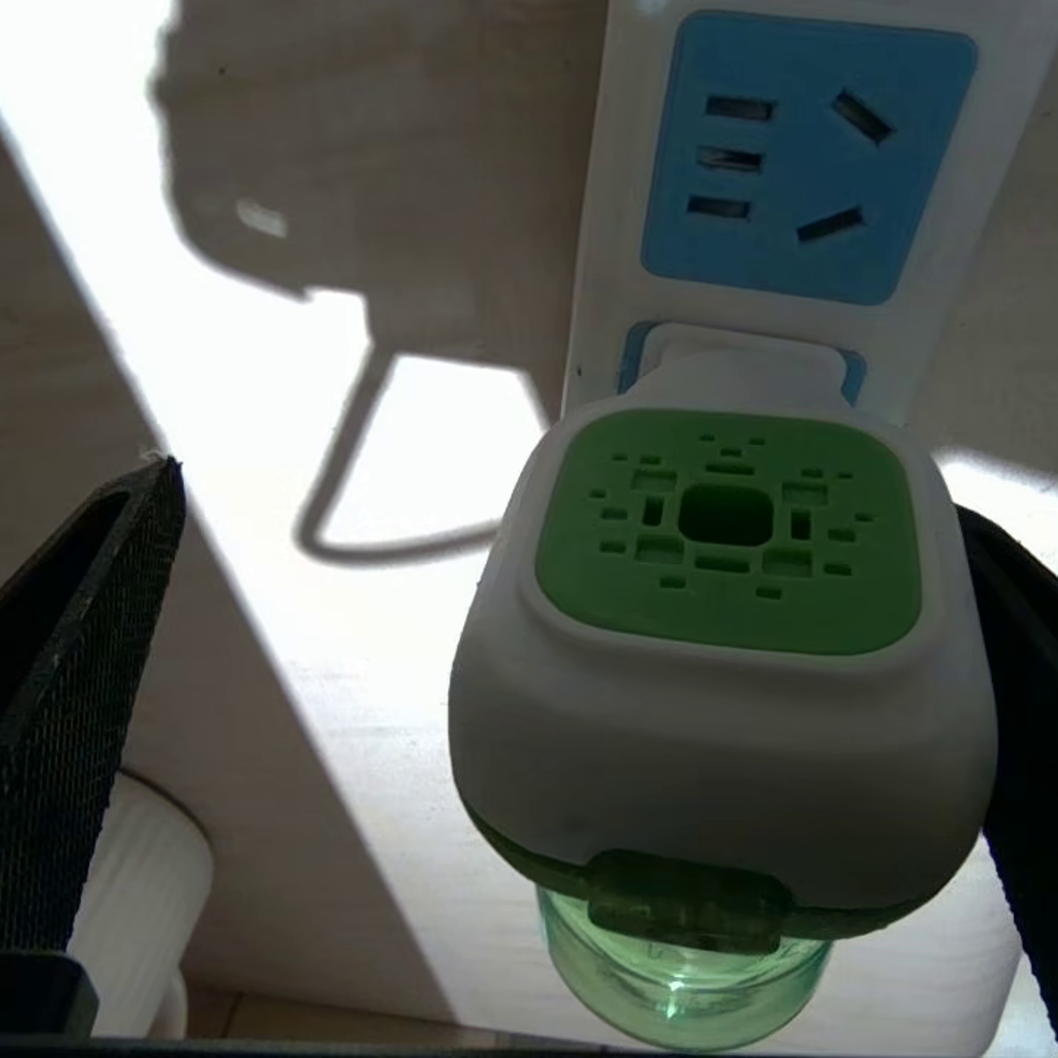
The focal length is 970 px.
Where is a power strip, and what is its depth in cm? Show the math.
Position in the image: (805, 119)
Endpoints: (586, 194), (989, 211)
Size in the image = sqrt((989 - 586)**2 + (211 - 194)**2) = 403 px
True size ~ 4.9 cm
Depth = focal length * true size / size in the image = 970 * 4.9 / 403 = 11.8 cm
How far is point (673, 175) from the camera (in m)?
0.121
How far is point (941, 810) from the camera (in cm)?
7.7
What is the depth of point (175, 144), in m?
0.166
